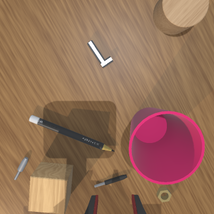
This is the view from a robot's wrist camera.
nearer the camera? the nut near (x=164, y=197) or the cylinder near (x=181, y=6)
the cylinder
How far into the scene is pixel (x=142, y=152), counting from the camera, in centimetres? Round it. Write numbers in words.
thirty centimetres
Report the depth value at the pen near (x=69, y=133). In centimetres, please. Round it. Write numbers in words.
thirty-four centimetres
Given 60 centimetres, is the cup near (x=164, y=145) nearer the camera than that?
yes
